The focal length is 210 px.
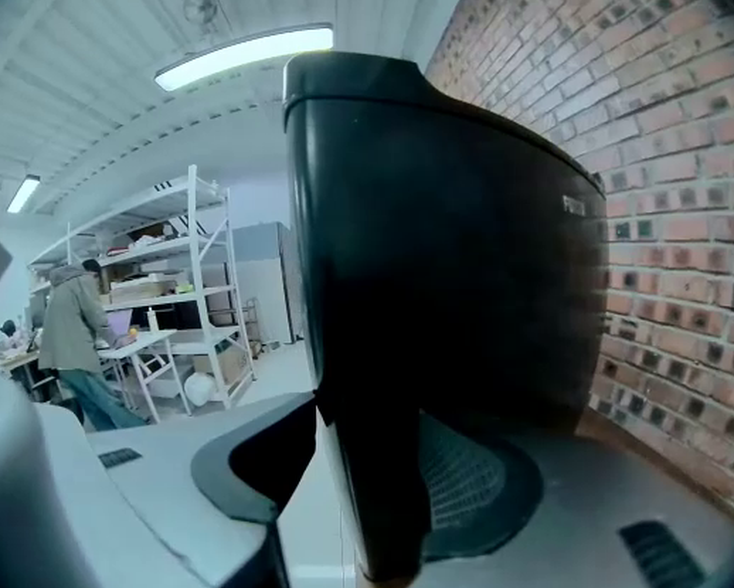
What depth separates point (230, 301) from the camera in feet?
9.51

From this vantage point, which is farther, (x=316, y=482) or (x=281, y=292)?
(x=281, y=292)

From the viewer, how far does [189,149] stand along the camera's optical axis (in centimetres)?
169.2

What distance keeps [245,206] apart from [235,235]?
1.57 m

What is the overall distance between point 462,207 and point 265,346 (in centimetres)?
331.9

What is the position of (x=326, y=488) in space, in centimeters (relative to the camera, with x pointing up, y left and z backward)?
(-106.9, 21.8, -93.1)

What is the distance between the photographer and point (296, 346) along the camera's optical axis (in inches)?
117.47

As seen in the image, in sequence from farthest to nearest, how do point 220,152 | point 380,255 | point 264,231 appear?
point 264,231, point 220,152, point 380,255

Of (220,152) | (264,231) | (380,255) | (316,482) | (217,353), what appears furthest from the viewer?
(264,231)

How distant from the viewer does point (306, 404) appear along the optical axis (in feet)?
0.29

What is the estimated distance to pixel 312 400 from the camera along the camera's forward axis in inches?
3.65

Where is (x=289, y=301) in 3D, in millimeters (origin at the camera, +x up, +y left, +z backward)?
(-109, 1166, -3122)

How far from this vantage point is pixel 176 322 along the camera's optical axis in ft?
7.70

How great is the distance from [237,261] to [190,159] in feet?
4.96

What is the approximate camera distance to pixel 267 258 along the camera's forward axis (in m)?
2.86

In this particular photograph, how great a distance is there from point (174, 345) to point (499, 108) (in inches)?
102.60

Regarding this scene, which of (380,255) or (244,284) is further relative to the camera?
(244,284)

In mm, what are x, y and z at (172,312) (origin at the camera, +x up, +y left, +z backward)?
(-267, 2694, -2344)

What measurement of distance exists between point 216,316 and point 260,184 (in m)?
2.85

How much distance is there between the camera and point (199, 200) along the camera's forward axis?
1571mm

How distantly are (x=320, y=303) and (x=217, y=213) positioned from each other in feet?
16.59

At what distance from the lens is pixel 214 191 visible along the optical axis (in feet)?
5.24

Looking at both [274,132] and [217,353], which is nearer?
[217,353]
